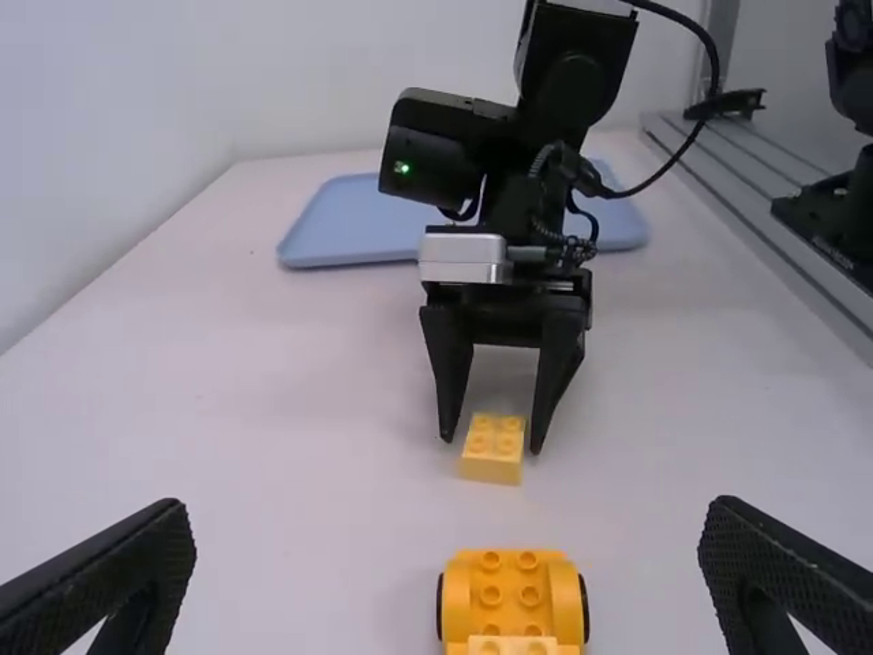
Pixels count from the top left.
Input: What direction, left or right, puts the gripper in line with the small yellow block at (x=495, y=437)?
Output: That's right.
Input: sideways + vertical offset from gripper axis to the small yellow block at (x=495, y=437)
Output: The gripper should go 0.026 m to the right and 0.112 m down.
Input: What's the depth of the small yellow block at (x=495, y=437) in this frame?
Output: Maybe 0.299 m.
